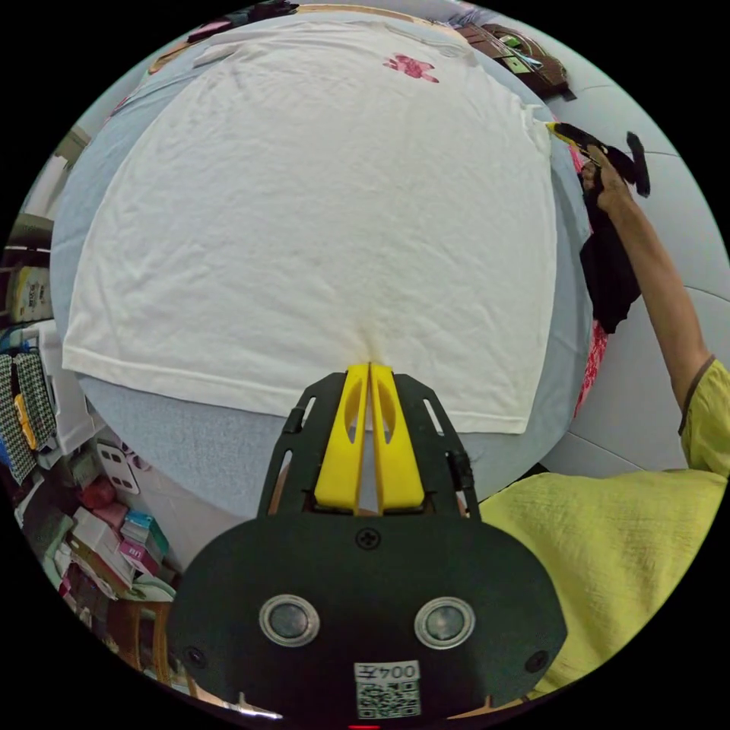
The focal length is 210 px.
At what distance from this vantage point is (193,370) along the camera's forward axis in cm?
14.8

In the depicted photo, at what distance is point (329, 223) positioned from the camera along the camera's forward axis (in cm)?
15.7

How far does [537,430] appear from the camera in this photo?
12.86 inches

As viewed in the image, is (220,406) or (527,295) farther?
(527,295)

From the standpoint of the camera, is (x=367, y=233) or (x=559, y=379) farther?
(x=559, y=379)

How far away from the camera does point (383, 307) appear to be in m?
0.19

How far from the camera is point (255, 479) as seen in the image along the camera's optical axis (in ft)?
0.61

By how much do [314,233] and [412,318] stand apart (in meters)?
0.12

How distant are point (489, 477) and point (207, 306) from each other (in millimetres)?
442

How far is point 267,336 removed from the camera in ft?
0.54

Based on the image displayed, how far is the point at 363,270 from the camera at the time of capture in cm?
17.5

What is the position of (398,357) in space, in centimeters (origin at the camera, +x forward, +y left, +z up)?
(20.3, -2.9, 1.4)

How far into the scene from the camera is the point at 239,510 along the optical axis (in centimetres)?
18.9

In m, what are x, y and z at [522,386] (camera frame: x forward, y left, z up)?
(0.275, -0.233, -0.021)

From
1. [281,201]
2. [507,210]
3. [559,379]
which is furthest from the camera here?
[559,379]

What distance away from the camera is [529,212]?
0.21 meters

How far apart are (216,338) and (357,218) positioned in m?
0.16

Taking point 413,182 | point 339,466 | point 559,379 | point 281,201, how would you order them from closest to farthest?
point 339,466 < point 281,201 < point 413,182 < point 559,379

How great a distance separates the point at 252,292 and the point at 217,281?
0.108 ft

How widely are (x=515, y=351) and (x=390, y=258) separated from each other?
212 mm

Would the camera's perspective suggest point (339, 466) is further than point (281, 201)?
No

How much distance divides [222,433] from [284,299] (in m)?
0.14

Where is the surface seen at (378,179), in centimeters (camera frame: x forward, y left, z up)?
(15.7, -1.0, 18.5)
